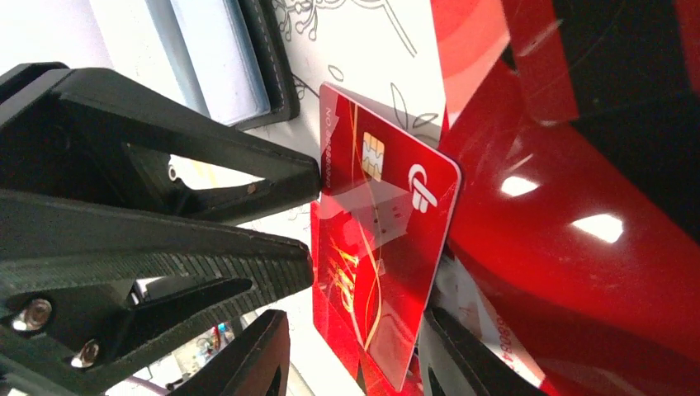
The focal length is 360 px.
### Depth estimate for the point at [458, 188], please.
From the viewpoint of this photo, the point at [458, 188] is 0.068 m away.

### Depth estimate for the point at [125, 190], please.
From the viewpoint of this photo, the point at [125, 190] is 0.120 m away.

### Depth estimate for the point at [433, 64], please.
From the viewpoint of this photo, the point at [433, 64] is 0.067 m away.

